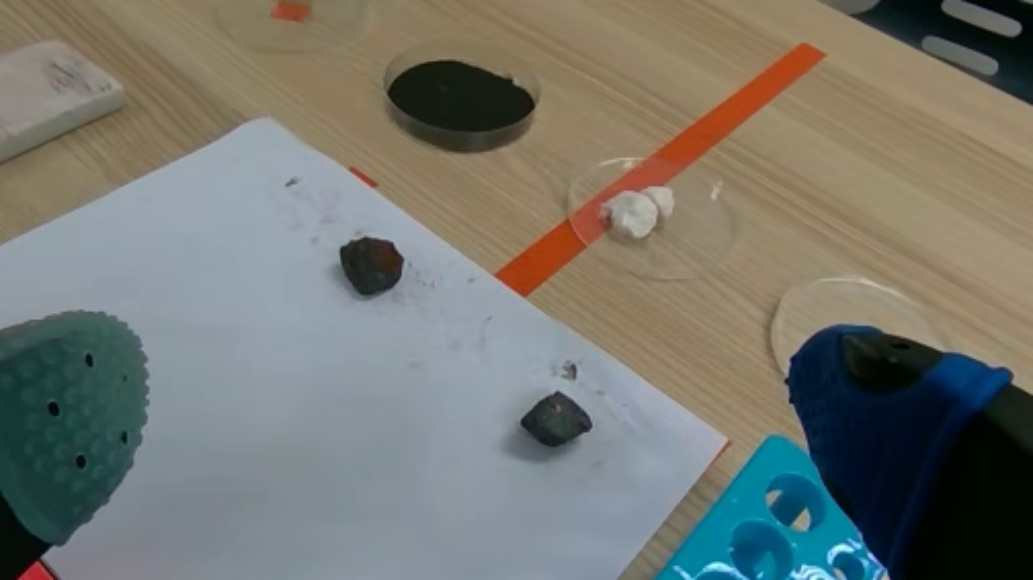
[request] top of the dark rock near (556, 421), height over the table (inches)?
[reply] Around 0.7 inches.
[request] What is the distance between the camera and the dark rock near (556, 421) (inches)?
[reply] Around 12.6 inches.
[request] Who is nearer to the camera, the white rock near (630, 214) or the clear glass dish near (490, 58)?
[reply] The white rock.
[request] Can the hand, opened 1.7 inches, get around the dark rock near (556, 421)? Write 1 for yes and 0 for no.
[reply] 1
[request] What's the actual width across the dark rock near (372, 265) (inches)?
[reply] Around 1.0 inches.
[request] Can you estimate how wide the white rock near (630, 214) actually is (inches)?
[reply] Around 1.1 inches.
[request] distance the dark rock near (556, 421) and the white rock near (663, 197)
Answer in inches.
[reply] Around 6.2 inches.
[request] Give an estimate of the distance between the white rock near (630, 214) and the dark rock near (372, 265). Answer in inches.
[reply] Around 5.3 inches.
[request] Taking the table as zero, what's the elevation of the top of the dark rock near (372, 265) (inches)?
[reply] Around 0.7 inches.
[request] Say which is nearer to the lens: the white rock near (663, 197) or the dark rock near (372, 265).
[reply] The dark rock.
